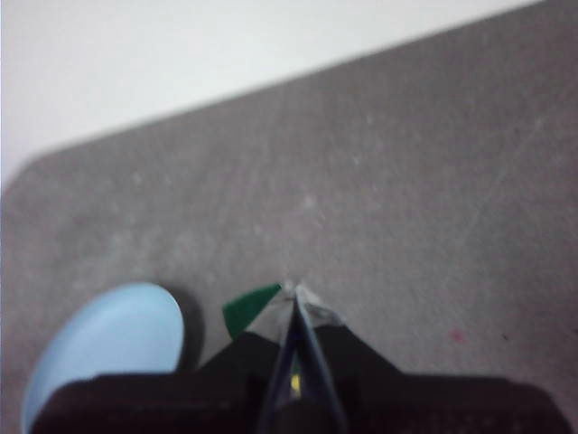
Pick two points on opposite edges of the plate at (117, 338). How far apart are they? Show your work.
True size ≈ 19.8 cm
Opposite edges: (30, 377), (181, 314)
Size in the image = √((181 − 30)² + (377 − 314)²) = 164 px
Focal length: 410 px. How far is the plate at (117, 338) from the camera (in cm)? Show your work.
Distance from the camera = focal length × true size / size in the image = 410 × 19.8 / 164 = 49.5 cm
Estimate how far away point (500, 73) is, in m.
0.537
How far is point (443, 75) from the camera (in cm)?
58.1
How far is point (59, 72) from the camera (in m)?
0.803
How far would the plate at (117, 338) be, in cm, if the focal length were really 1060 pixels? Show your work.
Distance from the camera = focal length × true size / size in the image = 1060 × 19.8 / 164 = 128.0 cm
